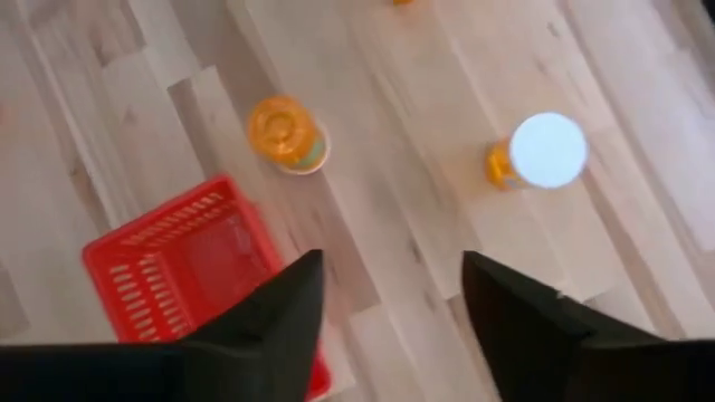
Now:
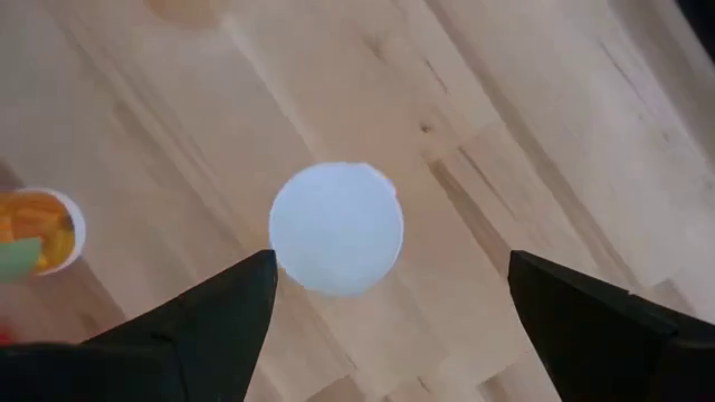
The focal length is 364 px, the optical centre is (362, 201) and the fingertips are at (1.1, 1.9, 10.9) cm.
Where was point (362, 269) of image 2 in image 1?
[563, 173]
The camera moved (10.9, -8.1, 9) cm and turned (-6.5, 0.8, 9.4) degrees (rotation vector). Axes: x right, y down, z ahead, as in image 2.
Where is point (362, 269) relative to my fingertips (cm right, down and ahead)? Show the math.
In image 1: (563, 173)
Lens distortion: small
With the camera's turn undone = (563, 173) rotated by (6.5, -0.8, -9.4) degrees = (550, 99)
Parallax in x = 550 - 362 = 188 px
Pixels from centre = 550 - 362 = 188 px
Depth = (focal length * move right - pixels from centre * move ahead) / parallax = (364 * 10.9 - 188 * 9) / 188 = (3967.6 - 1692) / 188 = 2275.6 / 188 = 12.1 cm
Right of the camera = (x - centre x) * depth / focal length = (362 - 362) * 12.1 / 364 = 0.0 cm
Down from the camera = (y - centre y) * depth / focal length = (269 - 201) * 12.1 / 364 = 2.3 cm
From the fingertips = (right, down, depth) - fingertips = (0.0, 2.3, 12.1) - (1.1, 1.9, 10.9) = (-1.1, 0.4, 1.2) cm
Between the fingers? maybe
